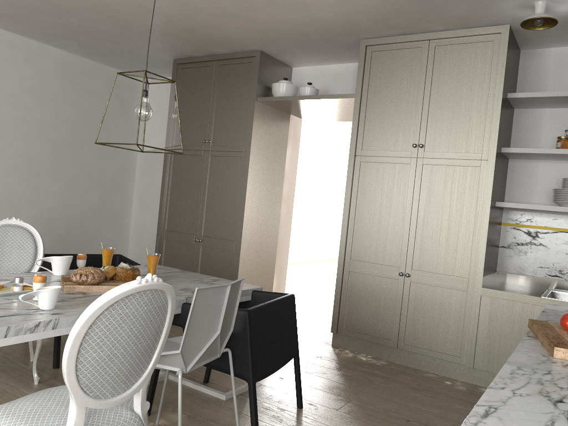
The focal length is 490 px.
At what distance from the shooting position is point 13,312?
5.77ft

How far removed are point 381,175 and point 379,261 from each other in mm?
638

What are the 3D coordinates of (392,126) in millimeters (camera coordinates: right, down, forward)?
(803, -635, 3624)

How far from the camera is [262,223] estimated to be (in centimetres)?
453

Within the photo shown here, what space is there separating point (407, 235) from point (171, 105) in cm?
191

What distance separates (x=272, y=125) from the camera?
4522 mm

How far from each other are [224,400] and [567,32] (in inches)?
124

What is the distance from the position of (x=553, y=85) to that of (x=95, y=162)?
14.5ft

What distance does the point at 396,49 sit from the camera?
143 inches

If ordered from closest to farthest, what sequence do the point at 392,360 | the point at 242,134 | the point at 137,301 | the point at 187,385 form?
the point at 137,301, the point at 187,385, the point at 392,360, the point at 242,134

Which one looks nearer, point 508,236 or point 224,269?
point 508,236

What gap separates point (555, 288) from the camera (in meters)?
3.46

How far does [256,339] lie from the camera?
85.4 inches

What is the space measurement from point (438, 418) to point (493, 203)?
1.46 metres

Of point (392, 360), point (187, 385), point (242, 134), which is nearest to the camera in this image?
point (187, 385)

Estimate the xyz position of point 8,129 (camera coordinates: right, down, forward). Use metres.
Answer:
(-2.55, -0.77, 4.55)

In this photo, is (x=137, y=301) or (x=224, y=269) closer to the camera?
(x=137, y=301)

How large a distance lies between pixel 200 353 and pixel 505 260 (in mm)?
2650

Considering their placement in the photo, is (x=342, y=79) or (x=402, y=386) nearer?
(x=402, y=386)

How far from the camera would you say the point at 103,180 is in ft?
18.0

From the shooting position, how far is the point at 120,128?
18.4 ft

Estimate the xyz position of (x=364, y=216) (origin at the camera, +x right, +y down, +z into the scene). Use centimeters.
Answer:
(61, 3, 372)

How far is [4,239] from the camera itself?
9.19 ft
